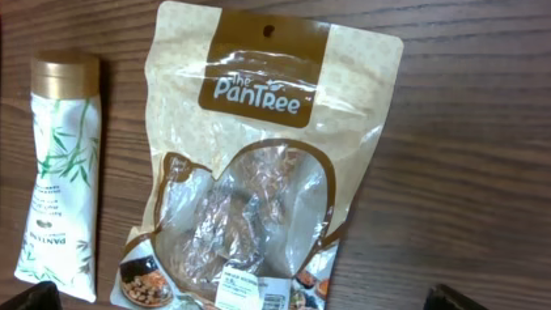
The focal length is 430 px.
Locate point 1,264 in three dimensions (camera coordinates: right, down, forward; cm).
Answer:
(-26.9, 10.9, 39.5)

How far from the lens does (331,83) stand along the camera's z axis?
10.13 inches

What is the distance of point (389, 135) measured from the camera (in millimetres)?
268

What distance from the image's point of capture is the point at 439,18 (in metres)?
0.248

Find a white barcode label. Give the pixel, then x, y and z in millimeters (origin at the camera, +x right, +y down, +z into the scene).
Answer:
(263, 297), at (-8, 96, 285)

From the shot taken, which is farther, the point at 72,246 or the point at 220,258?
the point at 72,246

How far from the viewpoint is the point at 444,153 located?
10.28 inches

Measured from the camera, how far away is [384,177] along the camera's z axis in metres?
0.274

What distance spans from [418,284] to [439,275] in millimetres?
14

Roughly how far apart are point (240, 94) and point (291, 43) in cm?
4.3

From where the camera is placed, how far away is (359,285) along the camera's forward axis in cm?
29.3

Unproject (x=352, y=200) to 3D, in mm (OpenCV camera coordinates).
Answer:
(50, 30, 282)

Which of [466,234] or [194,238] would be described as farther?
[194,238]

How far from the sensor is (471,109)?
9.95 inches

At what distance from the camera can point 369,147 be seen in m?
0.266

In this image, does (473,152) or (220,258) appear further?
(220,258)

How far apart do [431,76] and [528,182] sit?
81mm

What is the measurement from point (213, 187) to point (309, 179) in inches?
2.58

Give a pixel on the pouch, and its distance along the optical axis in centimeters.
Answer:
(263,114), 26.1 centimeters
